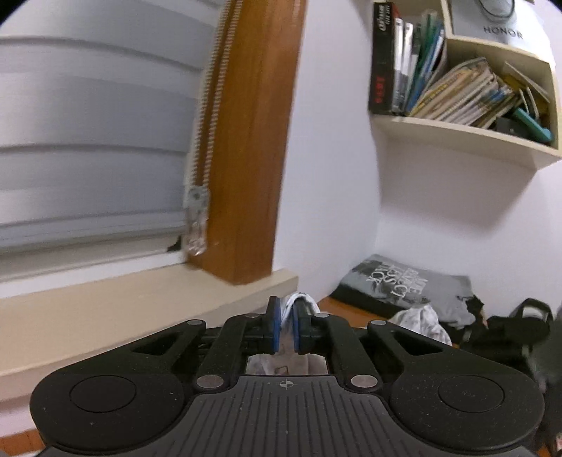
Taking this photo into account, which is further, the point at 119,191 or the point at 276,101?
the point at 276,101

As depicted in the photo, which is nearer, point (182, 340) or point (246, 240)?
point (182, 340)

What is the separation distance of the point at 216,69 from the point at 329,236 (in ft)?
1.334

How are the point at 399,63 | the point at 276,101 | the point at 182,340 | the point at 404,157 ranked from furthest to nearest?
the point at 404,157 → the point at 399,63 → the point at 276,101 → the point at 182,340

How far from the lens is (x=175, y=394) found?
0.053 metres

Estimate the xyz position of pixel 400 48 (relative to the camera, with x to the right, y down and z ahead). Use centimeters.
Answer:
(30.2, -51.5, 51.5)

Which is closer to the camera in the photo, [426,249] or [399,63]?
[399,63]

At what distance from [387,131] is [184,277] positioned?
2.289ft

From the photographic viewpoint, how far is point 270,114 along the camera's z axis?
31.4 cm

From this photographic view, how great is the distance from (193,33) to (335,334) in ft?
1.316

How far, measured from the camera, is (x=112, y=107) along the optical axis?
22.4 centimetres

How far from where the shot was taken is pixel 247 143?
1.001ft

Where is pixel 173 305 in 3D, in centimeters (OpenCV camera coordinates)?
(-12.8, 7.2, 26.7)

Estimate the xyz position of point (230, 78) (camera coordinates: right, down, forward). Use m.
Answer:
(-0.078, -0.217, 0.298)

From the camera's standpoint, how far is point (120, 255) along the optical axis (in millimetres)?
299

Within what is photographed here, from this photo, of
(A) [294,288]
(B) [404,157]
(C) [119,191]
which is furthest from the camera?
(B) [404,157]

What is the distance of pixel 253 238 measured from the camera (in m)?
0.349

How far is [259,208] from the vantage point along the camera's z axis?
34.2 centimetres

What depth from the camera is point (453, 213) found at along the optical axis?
730 millimetres

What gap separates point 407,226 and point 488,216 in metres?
0.292

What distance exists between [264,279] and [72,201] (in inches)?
11.04

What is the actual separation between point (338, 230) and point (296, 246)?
0.569ft

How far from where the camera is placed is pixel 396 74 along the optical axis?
541 mm
